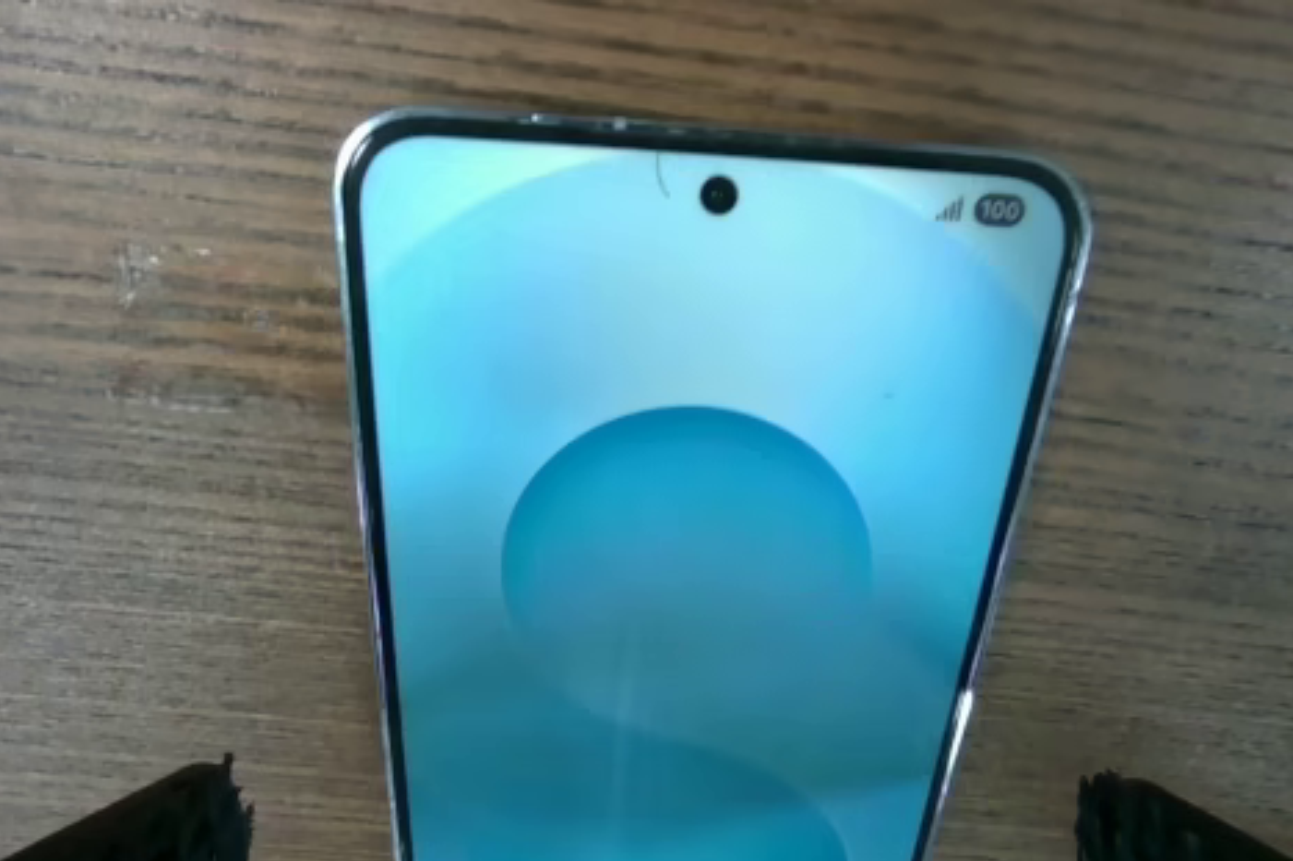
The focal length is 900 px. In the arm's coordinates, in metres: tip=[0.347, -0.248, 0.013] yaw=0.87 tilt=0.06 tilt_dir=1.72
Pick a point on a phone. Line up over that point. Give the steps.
Phone: pixel (707, 330)
Spot straight below the gripper: (667, 723)
Error right in the image ≈ 0.003 m
Error up in the image ≈ 0.049 m
Image right, in the arm's axes = (cos(yaw), sin(yaw)) = (cos(0.87), sin(0.87)) = (0.645, 0.764)
Image up, in the arm's axes = (-sin(yaw), cos(yaw)) = (-0.764, 0.645)
Move = error right · image right + error up · image up = 0.003 · (0.645, 0.764) + 0.049 · (-0.764, 0.645) = (-0.036, 0.034) m
New position = tip + move = (0.347, -0.248) + (-0.036, 0.034) = (0.311, -0.214) m
Length of the move = √((-0.036)² + 0.034²) = 0.050 m
Lined up to begin with (within 0.02 m)? 0.050 ≥ 0.02, so no
